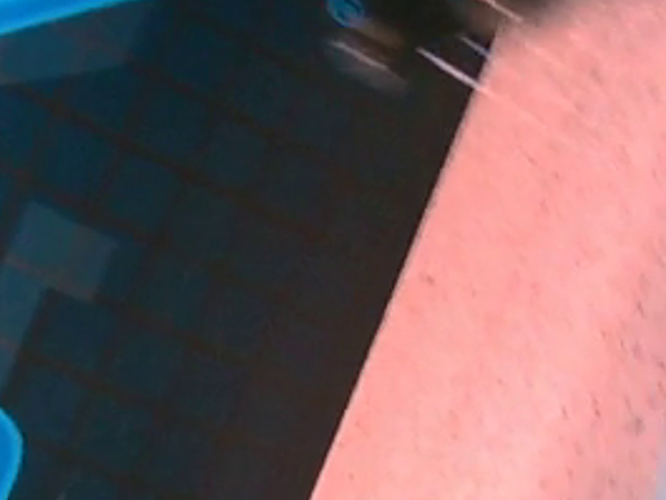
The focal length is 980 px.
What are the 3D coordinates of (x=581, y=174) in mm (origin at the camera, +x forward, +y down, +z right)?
(409, -29, 99)

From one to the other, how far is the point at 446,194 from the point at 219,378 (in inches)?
5.96

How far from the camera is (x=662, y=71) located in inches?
15.51

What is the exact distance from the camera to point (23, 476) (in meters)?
0.440

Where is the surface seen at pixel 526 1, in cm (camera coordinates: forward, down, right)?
(10.8, -2.6, 2.0)

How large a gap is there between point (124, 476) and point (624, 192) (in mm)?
257

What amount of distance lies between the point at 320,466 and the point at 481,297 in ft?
0.421

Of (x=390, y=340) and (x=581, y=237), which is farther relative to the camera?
(x=390, y=340)

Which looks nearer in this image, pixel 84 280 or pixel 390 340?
pixel 84 280

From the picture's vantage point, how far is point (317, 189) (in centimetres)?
51.2

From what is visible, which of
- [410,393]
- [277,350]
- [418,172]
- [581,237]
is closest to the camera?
[581,237]

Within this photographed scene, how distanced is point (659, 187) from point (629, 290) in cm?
4.0

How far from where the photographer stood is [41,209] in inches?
18.04

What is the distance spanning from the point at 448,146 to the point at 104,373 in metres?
0.221

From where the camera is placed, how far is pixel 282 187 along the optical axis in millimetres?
505

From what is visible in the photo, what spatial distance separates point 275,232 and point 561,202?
0.494ft

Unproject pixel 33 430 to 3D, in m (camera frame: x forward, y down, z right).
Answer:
(0.444, 0.085, -0.140)

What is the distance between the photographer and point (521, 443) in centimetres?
35.4

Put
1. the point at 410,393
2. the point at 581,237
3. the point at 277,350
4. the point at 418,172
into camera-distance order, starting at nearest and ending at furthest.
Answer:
1. the point at 581,237
2. the point at 410,393
3. the point at 277,350
4. the point at 418,172

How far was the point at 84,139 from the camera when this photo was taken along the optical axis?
1.542ft

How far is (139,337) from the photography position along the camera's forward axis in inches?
18.43

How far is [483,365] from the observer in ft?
1.324

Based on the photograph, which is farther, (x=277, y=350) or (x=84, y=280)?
(x=277, y=350)
